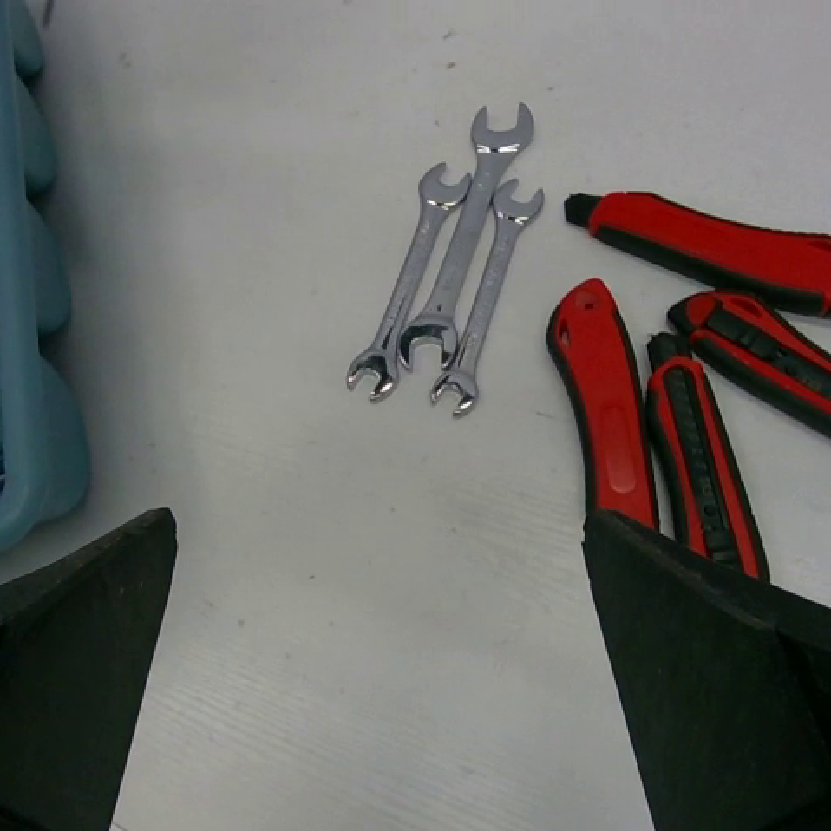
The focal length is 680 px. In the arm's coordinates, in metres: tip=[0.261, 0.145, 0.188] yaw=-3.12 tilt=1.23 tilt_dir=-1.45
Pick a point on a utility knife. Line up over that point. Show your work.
Utility knife: at (654, 417)
Spot straight below the gripper: (484, 615)
Offset right in the image ≈ 0.089 m
Offset up in the image ≈ 0.087 m
Image right, in the arm's axes = (cos(yaw), sin(yaw)) = (cos(-3.12), sin(-3.12)) = (-1.000, -0.022)
Image up, in the arm's axes = (-sin(yaw), cos(yaw)) = (0.022, -1.000)
Move = offset right × image right + offset up × image up = 0.089 × (-1.000, -0.022) + 0.087 × (0.022, -1.000) = (-0.087, -0.089) m
New position = tip + move = (0.261, 0.145) + (-0.087, -0.089) = (0.174, 0.056) m
Distance to move = √((-0.087)² + (-0.089)²) = 0.124 m
Already lined up (within 0.02 m)? 0.124 ≥ 0.02, so no
